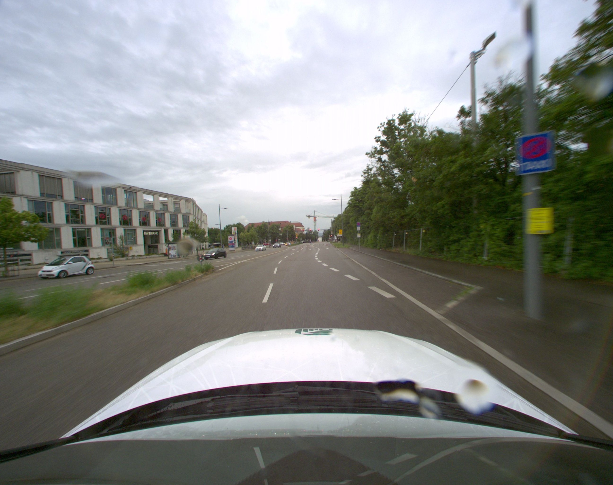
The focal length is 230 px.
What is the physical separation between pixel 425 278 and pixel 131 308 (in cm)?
911

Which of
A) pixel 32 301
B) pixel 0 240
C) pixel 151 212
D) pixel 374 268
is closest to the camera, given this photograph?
pixel 32 301

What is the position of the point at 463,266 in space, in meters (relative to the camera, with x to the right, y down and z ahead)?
(6.63, 1.08, 9.93)

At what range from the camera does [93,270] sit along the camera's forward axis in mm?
18771

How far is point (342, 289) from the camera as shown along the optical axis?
718 centimetres

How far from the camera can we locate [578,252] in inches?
273

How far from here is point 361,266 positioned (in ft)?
43.8

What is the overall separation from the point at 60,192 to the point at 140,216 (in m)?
14.0

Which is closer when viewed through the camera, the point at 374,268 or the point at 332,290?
the point at 332,290

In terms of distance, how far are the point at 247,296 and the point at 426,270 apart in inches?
294

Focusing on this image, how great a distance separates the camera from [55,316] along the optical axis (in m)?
4.73

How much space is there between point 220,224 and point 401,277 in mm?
46025

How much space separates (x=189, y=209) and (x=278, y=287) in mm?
67687

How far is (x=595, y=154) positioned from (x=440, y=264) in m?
6.36

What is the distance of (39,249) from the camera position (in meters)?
34.5

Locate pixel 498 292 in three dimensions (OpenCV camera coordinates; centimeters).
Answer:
(462, 123, 564)

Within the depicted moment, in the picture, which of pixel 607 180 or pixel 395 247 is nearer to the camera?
pixel 607 180

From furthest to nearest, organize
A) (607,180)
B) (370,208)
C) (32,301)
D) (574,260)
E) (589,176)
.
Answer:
(370,208), (574,260), (607,180), (589,176), (32,301)

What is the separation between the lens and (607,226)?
7203 millimetres

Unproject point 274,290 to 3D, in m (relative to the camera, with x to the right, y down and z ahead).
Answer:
(-1.19, 1.58, 7.46)

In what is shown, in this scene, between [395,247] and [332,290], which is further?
[395,247]

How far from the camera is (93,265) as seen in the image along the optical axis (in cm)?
1889

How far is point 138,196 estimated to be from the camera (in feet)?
165
